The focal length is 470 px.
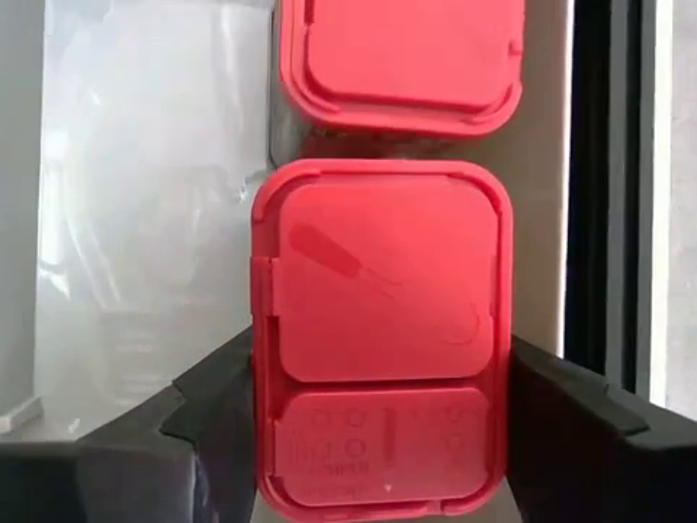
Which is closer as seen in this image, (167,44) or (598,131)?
(167,44)

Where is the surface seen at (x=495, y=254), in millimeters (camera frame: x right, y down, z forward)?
(27, -1, 90)

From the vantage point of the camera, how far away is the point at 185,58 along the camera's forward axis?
0.526ft

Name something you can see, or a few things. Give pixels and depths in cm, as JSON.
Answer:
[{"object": "red box", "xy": [384, 340], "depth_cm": 8.6}]

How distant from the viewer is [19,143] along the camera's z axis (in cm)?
14.2

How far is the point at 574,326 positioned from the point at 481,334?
126 millimetres

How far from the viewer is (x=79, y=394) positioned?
153 millimetres

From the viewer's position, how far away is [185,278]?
0.16 meters

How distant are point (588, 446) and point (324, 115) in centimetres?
7.2

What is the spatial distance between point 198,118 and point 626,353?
0.19 m

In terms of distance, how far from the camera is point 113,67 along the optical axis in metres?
0.16

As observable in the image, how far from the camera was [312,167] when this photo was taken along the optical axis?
8.6cm

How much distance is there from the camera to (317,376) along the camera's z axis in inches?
3.33

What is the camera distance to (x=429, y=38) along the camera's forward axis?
94mm

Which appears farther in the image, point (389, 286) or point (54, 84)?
point (54, 84)

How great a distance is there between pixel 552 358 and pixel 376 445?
0.118ft

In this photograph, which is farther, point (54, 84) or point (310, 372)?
point (54, 84)

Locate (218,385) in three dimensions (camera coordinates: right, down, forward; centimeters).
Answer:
(-2.0, 1.9, 7.3)
